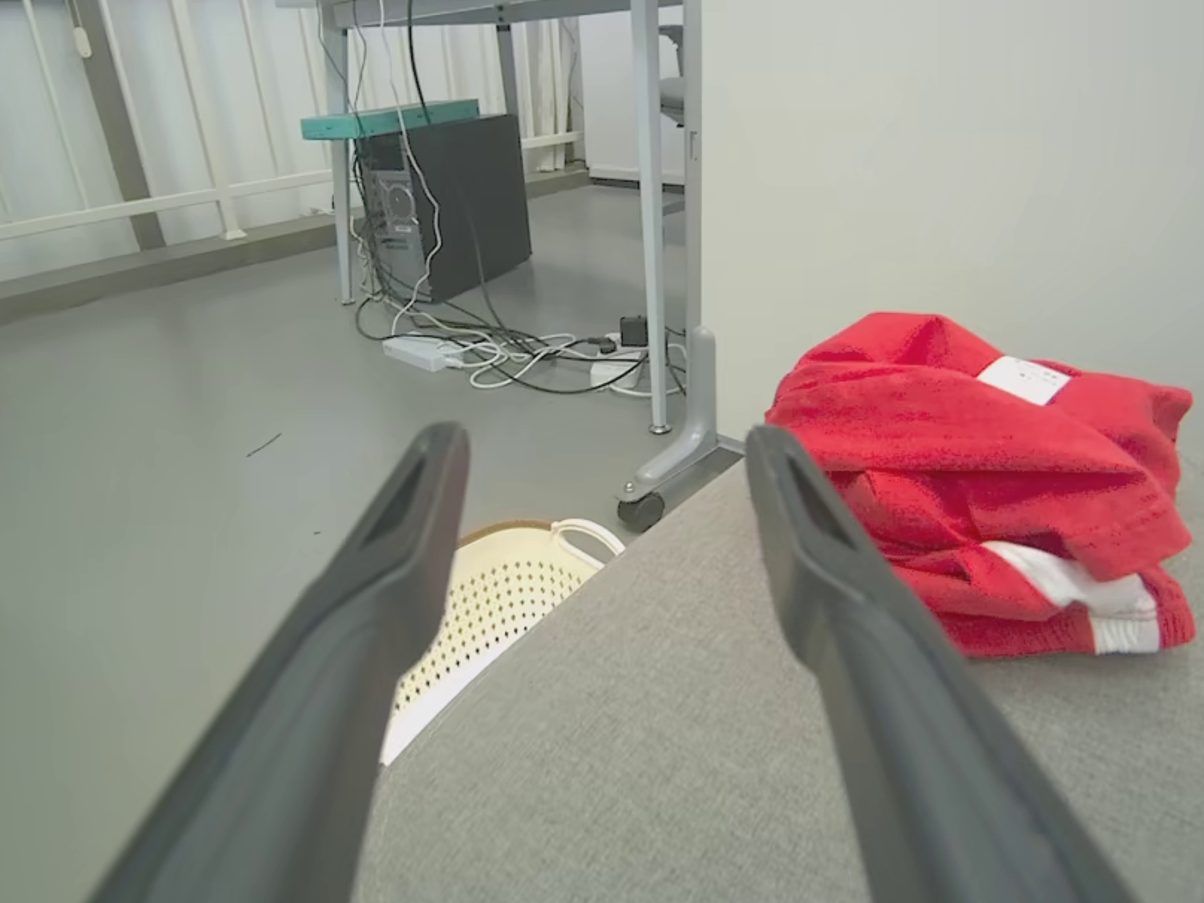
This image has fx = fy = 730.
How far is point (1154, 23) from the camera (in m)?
0.589
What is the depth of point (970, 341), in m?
0.323
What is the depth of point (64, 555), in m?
1.120
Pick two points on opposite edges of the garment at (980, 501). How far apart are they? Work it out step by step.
True span ≈ 13.4 cm
Opposite edges: (979, 338), (981, 655)
Apparent span = sqrt((981 - 979)^2 + (655 - 338)^2) = 317 px
